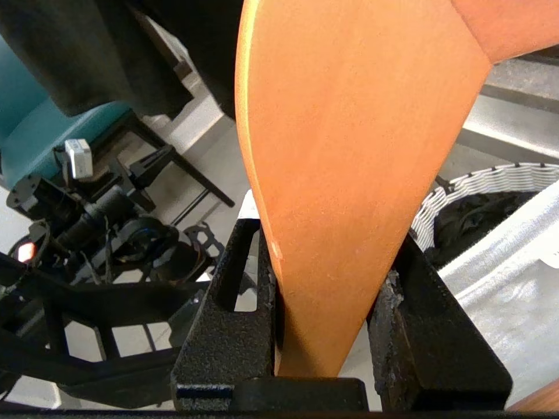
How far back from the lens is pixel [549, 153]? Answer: 35.0 inches.
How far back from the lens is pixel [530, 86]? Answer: 32.3 inches.
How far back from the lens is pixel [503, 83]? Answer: 33.8 inches.
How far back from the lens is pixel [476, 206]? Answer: 28.3 inches.
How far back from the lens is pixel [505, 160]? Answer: 39.8 inches.
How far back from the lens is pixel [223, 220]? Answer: 59.1 inches.
